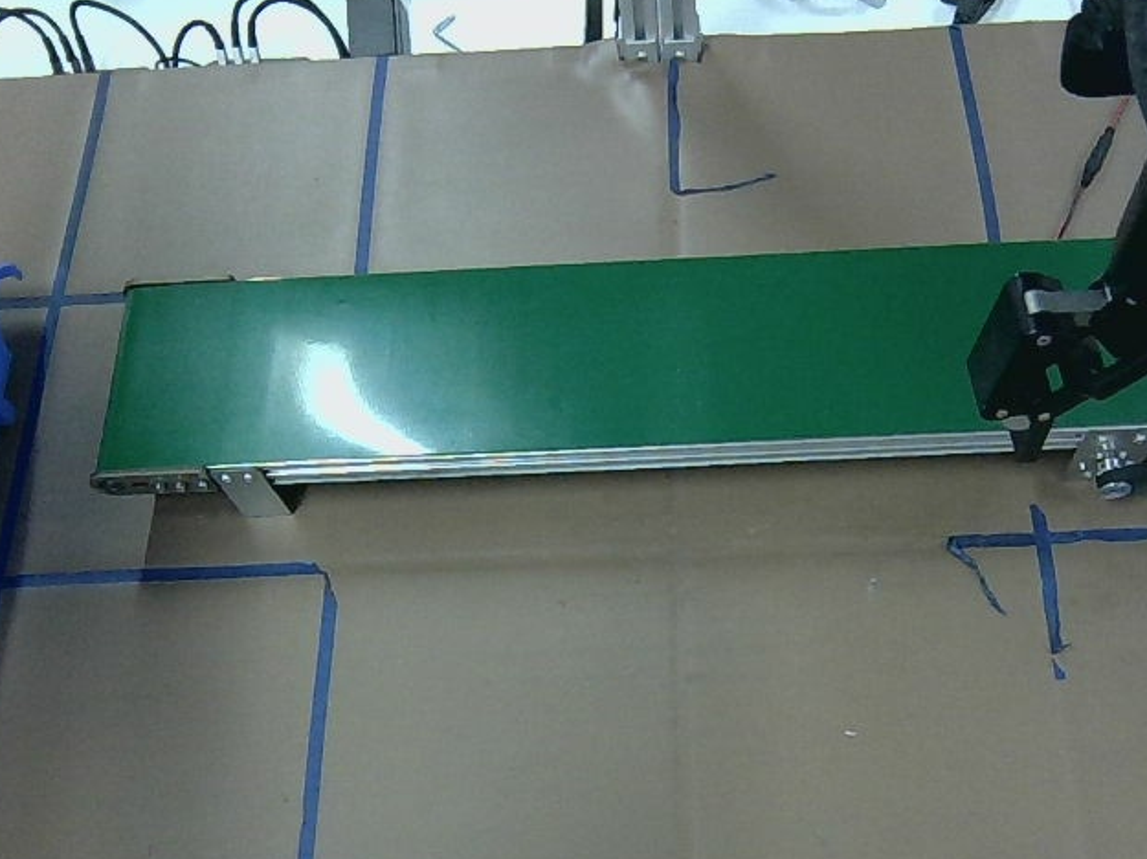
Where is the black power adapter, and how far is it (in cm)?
(378, 19), 120.8 cm
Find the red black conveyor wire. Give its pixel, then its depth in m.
(1089, 171), 0.996 m
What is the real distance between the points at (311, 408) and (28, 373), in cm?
27.4
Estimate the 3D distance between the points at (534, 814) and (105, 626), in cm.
33.3
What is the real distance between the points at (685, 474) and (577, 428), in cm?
9.9
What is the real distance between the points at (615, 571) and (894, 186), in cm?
39.2
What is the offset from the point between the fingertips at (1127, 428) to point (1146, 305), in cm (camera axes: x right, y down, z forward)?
-3.6, -2.9, -11.4
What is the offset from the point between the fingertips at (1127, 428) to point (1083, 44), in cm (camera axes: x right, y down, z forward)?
-5.4, -12.2, -10.4
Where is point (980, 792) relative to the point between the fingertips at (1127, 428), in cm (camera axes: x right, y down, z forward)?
0.1, 20.0, 25.4
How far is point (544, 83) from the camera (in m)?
1.073
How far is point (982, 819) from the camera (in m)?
0.799
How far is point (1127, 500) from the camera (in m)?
0.875
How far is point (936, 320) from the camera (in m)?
0.872
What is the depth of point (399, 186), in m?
1.032
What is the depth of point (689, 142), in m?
1.035
